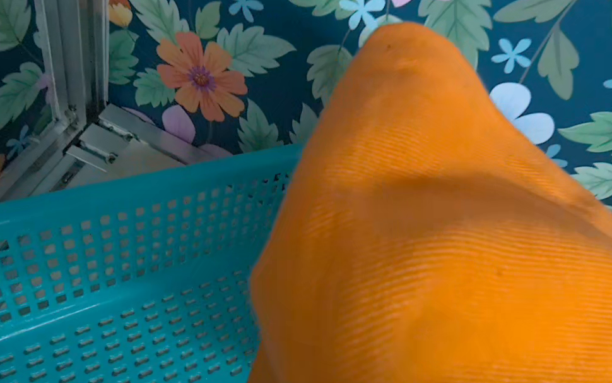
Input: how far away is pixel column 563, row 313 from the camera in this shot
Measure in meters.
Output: Approximately 0.098 meters.
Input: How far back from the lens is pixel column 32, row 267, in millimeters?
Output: Approximately 292 millimeters.
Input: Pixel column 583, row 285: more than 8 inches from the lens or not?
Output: No.
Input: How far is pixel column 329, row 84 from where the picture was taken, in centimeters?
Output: Approximately 35.5 centimeters.
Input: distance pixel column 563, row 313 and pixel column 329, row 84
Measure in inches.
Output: Approximately 11.2 inches.
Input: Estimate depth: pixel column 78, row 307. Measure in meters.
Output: Approximately 0.342 meters.
